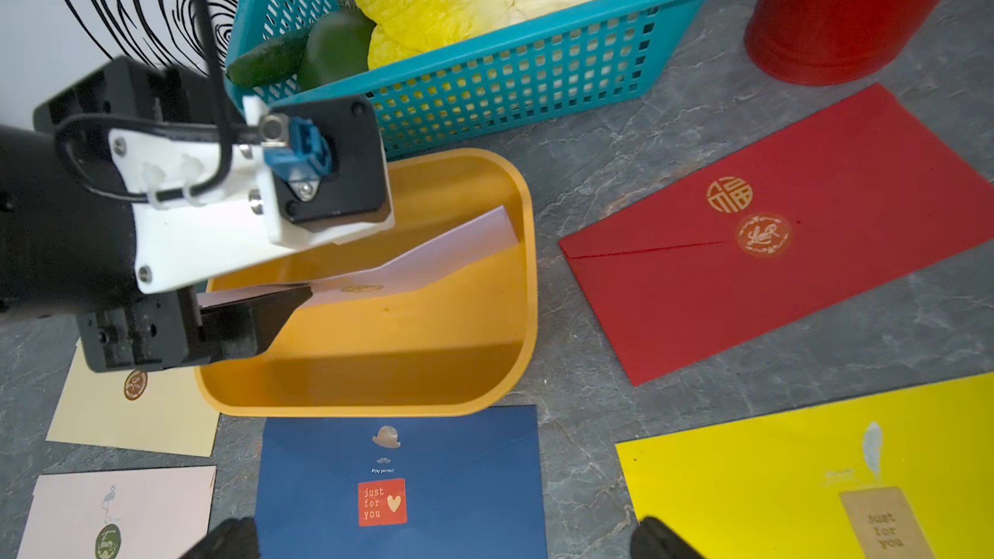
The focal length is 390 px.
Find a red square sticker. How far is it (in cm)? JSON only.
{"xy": [380, 495], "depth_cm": 27.9}
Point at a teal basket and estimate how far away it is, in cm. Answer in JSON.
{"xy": [582, 58], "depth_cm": 25.6}
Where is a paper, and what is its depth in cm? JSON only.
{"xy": [462, 548], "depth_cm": 25.3}
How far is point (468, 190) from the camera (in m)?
0.285
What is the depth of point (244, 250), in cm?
13.8
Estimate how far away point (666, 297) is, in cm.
25.8
